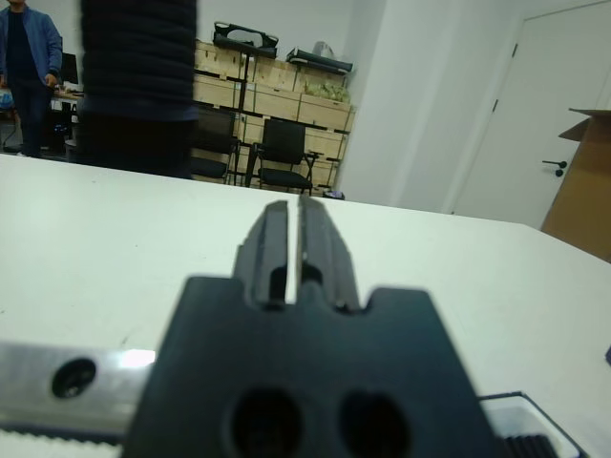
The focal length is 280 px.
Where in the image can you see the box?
(530,430)

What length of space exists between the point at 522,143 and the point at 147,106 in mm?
2506

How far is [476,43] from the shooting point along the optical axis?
2257mm

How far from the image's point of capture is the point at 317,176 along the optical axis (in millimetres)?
2670

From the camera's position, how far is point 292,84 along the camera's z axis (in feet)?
8.410

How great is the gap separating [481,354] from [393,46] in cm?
266.4

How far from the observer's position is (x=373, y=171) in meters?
2.593

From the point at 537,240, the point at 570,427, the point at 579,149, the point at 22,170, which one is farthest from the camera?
the point at 579,149

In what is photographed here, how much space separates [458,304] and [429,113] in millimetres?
2590

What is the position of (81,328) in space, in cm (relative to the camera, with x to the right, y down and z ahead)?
(-14.8, 7.0, 20.0)

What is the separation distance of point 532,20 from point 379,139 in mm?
1401

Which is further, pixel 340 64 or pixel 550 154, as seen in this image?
pixel 340 64

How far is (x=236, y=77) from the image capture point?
249.2 centimetres

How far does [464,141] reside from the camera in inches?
98.69

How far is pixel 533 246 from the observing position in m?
0.609

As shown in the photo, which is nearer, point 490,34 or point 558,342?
point 558,342

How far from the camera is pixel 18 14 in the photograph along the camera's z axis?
1.778 metres

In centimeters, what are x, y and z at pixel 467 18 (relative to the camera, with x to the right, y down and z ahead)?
(142.3, -169.0, 220.1)
